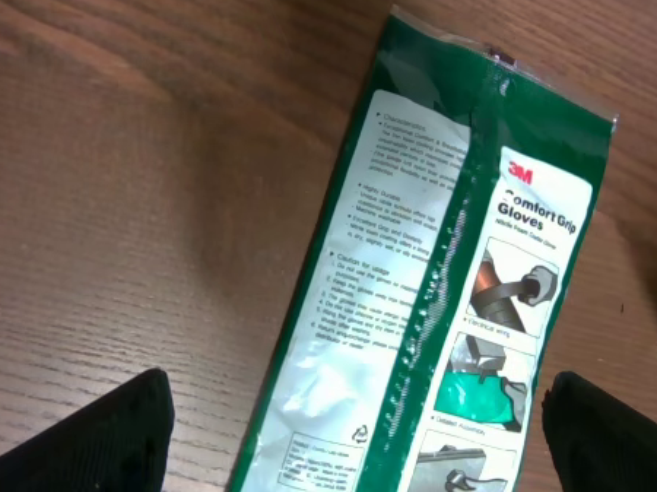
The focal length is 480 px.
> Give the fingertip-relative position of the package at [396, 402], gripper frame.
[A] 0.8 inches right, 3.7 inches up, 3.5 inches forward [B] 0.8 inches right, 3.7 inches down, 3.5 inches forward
[B]
